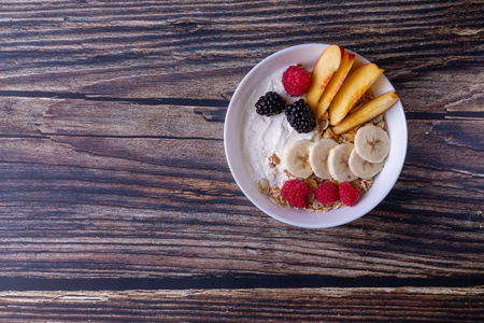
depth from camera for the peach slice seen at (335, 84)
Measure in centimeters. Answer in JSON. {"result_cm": 38.1}
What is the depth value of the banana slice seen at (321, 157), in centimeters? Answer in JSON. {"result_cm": 39.5}
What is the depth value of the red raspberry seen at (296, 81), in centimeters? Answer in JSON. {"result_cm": 38.0}
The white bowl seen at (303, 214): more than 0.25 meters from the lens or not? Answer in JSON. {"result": true}
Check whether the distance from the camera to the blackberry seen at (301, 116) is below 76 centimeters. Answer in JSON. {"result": true}
